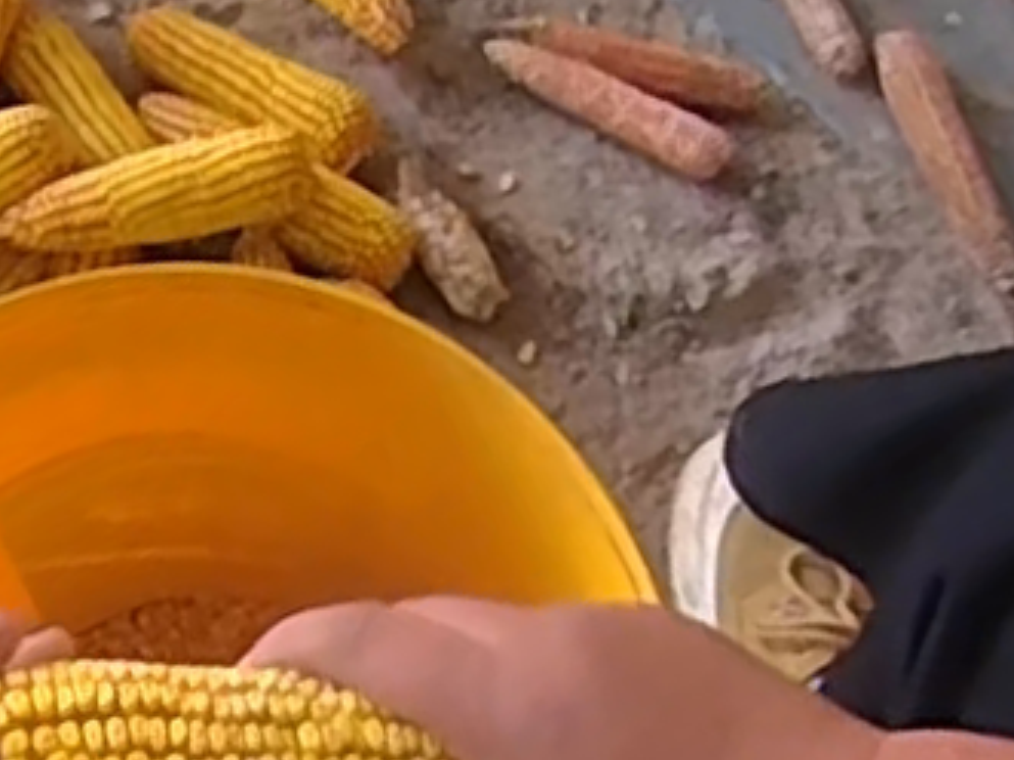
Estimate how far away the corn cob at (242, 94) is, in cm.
96.8
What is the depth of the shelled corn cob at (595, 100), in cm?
97.7
